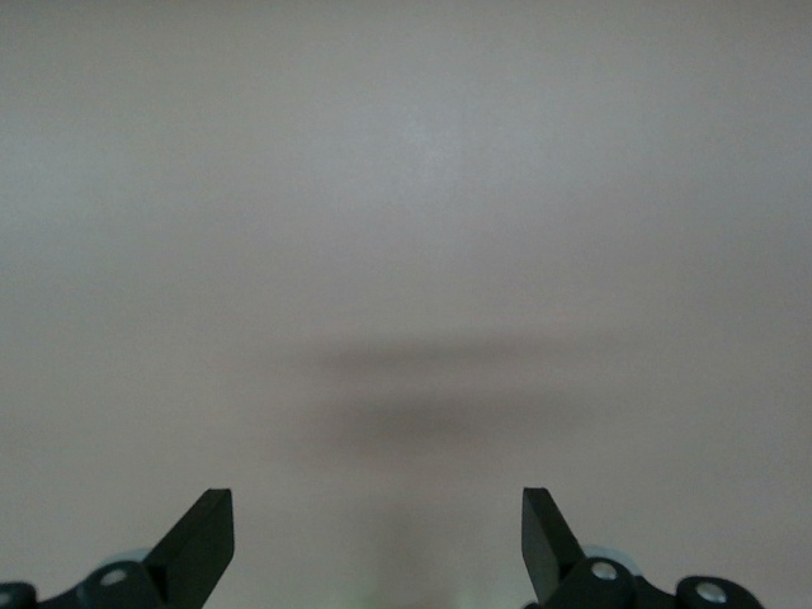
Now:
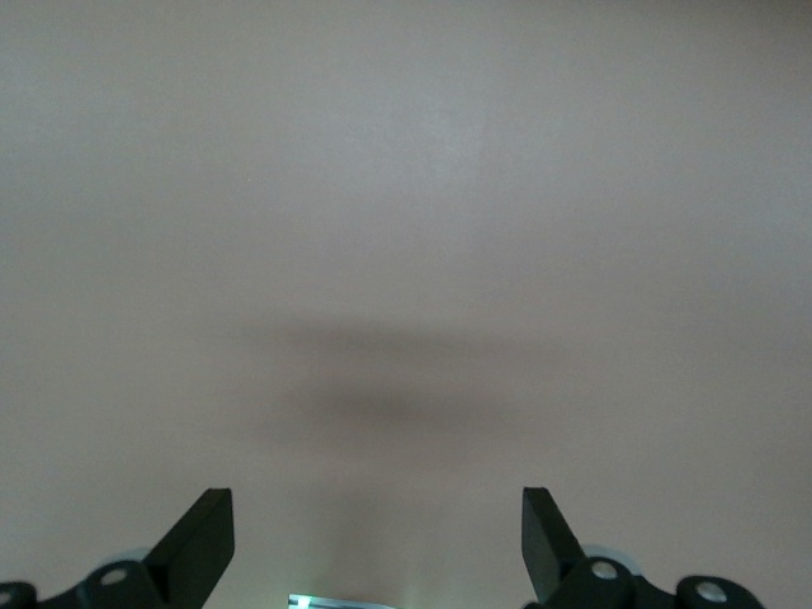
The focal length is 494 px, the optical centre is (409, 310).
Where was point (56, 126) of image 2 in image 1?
[64, 193]
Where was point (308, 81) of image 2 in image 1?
[286, 112]
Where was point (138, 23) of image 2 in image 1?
[124, 86]
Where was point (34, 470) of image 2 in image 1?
[88, 518]
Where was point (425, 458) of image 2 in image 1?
[455, 463]
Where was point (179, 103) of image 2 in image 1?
[170, 153]
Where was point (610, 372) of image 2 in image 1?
[630, 351]
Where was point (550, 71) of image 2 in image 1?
[518, 60]
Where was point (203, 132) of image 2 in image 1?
[196, 177]
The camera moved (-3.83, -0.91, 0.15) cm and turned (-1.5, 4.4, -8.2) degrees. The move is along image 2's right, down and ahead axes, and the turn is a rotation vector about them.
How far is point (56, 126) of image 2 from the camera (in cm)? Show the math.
Match in image 1: (64, 193)
Lens distortion: small
Without the rotation = (64, 193) rotated by (1.5, -4.4, 8.2) degrees = (24, 118)
Shift in x = 24 - 56 = -32 px
Pixels from centre = 24 - 409 = -385 px
Depth = (focal length * move right - pixels from centre * move ahead) / shift = (494 * (-3.83) - (-385) * 0.15) / (-32) = (-1892.02 - (-57.75)) / (-32) = -1834.27 / (-32) = 57.3 cm
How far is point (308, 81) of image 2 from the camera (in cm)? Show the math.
Match in image 1: (286, 112)
Lens distortion: small
Without the rotation = (286, 112) rotated by (1.5, -4.4, 8.2) degrees = (275, 74)
Shift in x = 275 - 308 = -33 px
Pixels from centre = 275 - 409 = -134 px
Depth = (focal length * move right - pixels from centre * move ahead) / shift = (494 * (-3.83) - (-134) * 0.15) / (-33) = (-1892.02 - (-20.1)) / (-33) = -1871.92 / (-33) = 56.7 cm
